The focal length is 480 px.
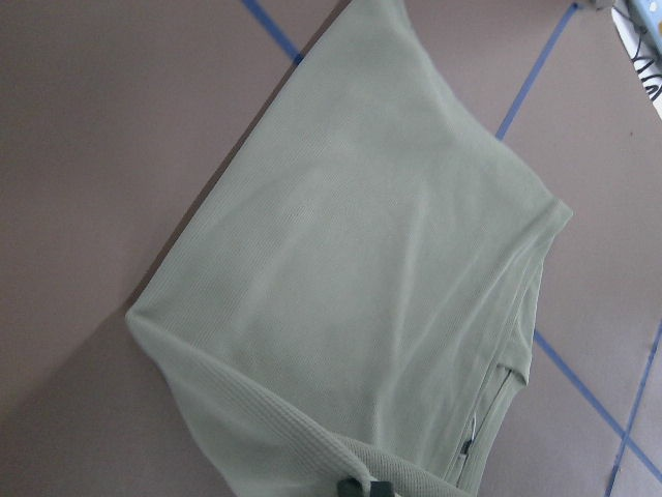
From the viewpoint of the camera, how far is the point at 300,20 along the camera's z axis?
36.3 centimetres

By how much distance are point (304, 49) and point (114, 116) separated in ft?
0.50

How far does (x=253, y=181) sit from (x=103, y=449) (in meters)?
0.19

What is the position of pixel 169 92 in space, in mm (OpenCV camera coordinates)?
(-104, -102, 309)

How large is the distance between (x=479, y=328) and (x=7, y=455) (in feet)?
1.22

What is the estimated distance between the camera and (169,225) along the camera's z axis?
306 mm

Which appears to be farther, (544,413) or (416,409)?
(544,413)

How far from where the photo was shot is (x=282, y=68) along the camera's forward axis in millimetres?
354

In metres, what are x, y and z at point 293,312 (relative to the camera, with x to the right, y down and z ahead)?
(-0.028, 0.044, 0.349)

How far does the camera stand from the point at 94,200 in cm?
28.3

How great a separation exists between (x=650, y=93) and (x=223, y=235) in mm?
707

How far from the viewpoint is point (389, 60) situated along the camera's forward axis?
40.9 centimetres

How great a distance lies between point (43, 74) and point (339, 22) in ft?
0.72

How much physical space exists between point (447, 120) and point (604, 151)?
10.88 inches

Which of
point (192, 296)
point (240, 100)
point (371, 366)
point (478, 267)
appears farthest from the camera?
point (478, 267)

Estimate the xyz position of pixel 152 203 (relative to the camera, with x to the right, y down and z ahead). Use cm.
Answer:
(-11.2, -3.0, 30.1)

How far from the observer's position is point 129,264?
0.29 meters

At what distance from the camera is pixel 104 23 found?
0.949ft

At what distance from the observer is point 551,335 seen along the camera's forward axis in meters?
0.52

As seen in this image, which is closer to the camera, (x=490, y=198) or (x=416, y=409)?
(x=416, y=409)

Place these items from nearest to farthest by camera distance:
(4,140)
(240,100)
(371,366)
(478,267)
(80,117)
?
(4,140)
(80,117)
(240,100)
(371,366)
(478,267)

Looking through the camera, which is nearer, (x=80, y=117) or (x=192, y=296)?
(x=80, y=117)

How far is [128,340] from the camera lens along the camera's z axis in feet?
0.95
